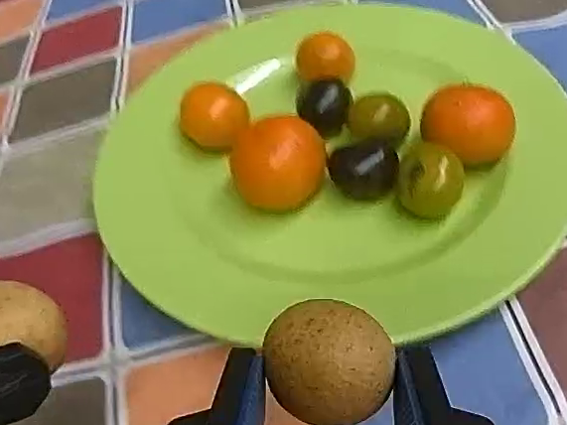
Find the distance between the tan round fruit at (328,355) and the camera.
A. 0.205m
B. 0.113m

B

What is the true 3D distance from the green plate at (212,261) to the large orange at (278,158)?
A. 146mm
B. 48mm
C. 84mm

B

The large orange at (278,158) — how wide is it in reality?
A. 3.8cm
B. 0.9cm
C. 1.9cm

A

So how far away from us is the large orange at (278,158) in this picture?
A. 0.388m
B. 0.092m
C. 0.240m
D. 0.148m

C

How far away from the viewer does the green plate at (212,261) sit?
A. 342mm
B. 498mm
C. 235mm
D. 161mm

C

